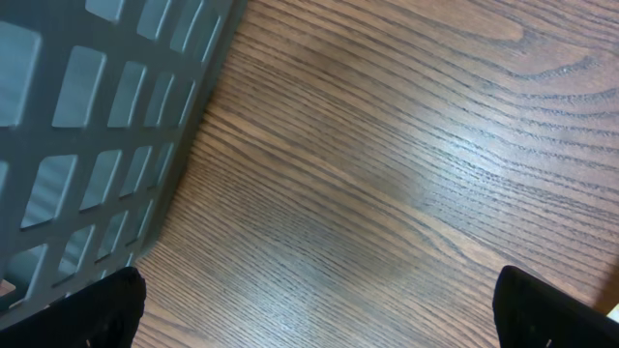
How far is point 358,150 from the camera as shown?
0.205 metres

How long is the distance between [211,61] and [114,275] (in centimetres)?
13.4

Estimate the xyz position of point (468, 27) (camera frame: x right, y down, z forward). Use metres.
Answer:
(0.094, -0.088, 0.186)

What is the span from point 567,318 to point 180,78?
166 millimetres

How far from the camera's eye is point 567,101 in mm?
181

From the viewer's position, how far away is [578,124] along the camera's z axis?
0.593 ft

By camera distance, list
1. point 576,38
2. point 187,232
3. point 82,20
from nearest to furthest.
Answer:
point 82,20 → point 576,38 → point 187,232

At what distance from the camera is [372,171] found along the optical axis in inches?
8.07

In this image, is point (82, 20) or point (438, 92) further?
point (438, 92)

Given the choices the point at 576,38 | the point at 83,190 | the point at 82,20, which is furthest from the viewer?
the point at 576,38

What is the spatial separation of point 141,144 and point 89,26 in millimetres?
62

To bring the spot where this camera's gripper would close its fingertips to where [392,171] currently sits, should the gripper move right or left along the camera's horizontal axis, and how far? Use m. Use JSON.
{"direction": "right", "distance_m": 0.053}

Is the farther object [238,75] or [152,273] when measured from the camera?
[152,273]

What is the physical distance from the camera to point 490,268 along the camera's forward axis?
0.241 ft

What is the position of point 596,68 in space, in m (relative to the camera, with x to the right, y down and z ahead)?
(0.162, -0.061, 0.177)

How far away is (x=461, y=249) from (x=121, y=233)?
7.89 inches

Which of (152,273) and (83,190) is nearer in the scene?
(83,190)

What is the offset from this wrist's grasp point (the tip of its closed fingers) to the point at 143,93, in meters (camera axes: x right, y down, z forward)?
(-0.070, -0.068, 0.037)

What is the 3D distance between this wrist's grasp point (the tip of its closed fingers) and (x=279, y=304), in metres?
0.146

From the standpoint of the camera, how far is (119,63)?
0.368ft

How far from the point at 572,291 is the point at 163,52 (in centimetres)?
26.1

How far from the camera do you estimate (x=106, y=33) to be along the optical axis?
0.333ft

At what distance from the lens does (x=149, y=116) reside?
5.70 inches

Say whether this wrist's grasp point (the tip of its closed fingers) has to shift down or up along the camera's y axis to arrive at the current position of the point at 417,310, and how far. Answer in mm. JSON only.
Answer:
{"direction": "down", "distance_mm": 57}

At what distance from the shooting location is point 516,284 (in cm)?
6.5

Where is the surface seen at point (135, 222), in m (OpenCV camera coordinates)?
(-0.099, 0.027, 0.177)

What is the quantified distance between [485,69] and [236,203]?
18.2 cm
